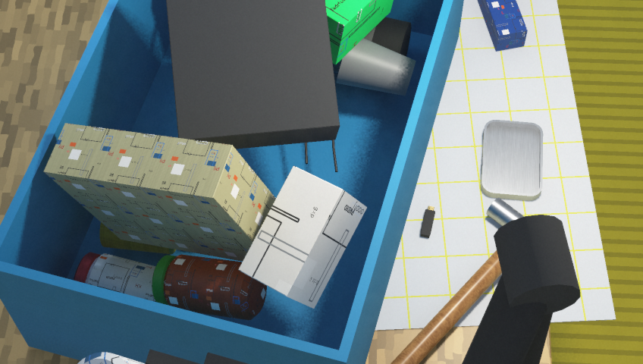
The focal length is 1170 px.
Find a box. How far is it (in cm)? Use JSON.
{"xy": [302, 237], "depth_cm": 123.9}
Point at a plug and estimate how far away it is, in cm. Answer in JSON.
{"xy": [428, 222], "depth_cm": 149.0}
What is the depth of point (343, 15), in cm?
141.4
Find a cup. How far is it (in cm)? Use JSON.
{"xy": [376, 68], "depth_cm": 148.6}
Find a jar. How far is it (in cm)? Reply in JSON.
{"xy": [207, 287], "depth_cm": 130.1}
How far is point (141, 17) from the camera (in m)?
1.504
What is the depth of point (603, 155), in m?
2.635
